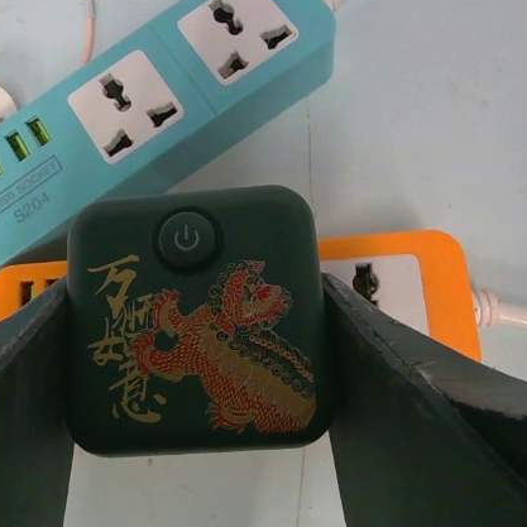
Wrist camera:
The dark green cube width? I need it in cm.
5.3 centimeters or so.
Next: the dark green cube or the orange strip at pixel (412, 281), which is closer to the camera?
Going with the dark green cube.
the depth at the teal strip at pixel (156, 110)? I need it in cm.
Looks like 19.5 centimeters.
